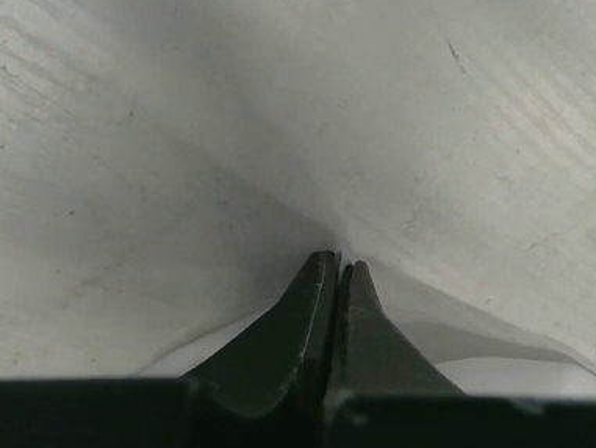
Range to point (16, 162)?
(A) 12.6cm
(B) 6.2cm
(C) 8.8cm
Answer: (A) 12.6cm
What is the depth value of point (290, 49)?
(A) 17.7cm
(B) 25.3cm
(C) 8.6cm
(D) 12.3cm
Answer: (D) 12.3cm
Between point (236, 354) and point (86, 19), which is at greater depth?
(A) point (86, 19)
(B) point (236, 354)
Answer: (A) point (86, 19)
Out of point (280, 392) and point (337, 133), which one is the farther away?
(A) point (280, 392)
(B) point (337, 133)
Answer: (B) point (337, 133)
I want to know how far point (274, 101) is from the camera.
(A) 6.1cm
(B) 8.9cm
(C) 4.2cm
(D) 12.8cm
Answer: (D) 12.8cm
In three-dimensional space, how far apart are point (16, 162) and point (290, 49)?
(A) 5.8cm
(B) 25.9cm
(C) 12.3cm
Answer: (A) 5.8cm
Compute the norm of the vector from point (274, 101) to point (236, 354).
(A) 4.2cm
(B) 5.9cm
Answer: (B) 5.9cm
